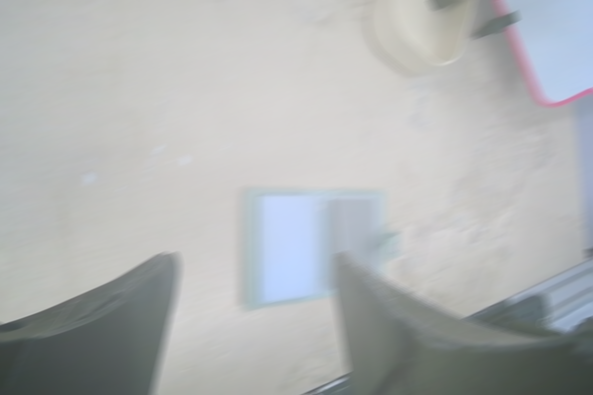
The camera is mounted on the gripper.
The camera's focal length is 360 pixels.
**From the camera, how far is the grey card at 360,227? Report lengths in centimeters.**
34.8 cm

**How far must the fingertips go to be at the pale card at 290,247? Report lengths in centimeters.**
17.3 cm

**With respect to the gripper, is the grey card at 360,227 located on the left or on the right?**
right

